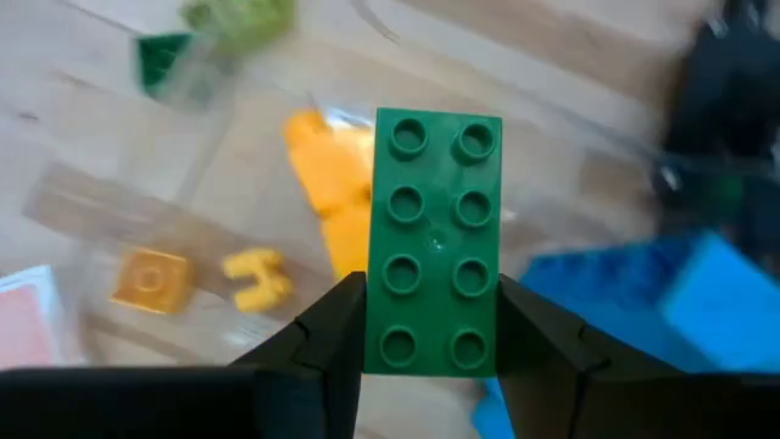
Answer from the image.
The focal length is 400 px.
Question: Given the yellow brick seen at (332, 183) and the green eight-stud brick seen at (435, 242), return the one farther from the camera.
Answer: yellow brick

